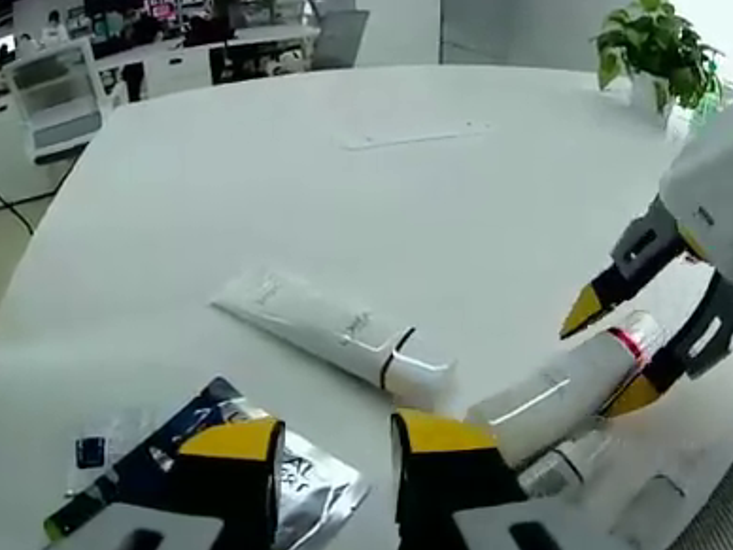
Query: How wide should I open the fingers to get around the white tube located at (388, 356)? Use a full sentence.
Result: For the white tube located at (388, 356), the width is 0.040 m.
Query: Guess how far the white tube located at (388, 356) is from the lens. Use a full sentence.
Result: The z-distance from the camera to the white tube located at (388, 356) is 0.226 m.
